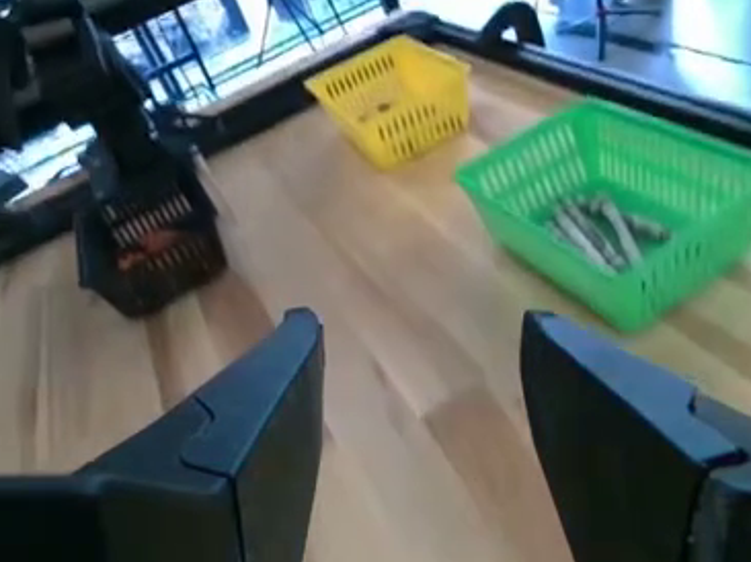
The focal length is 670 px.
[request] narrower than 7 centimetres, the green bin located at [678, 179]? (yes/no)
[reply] no
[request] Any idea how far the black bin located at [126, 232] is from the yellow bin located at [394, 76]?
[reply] 30.6 centimetres
